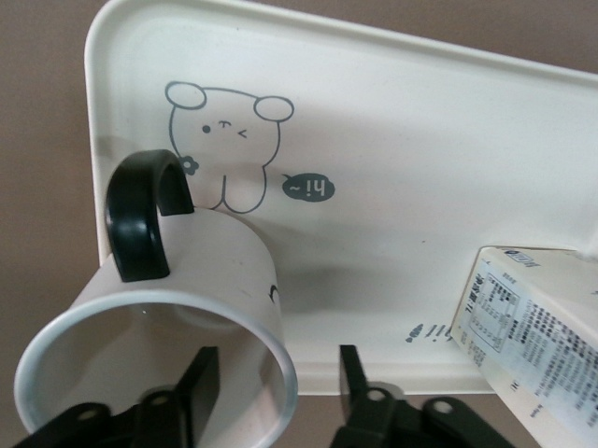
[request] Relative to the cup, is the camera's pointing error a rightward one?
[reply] yes
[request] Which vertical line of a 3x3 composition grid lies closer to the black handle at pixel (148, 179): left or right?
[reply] left
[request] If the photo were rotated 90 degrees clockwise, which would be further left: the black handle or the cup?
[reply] the cup
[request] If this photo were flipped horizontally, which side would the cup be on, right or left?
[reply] right
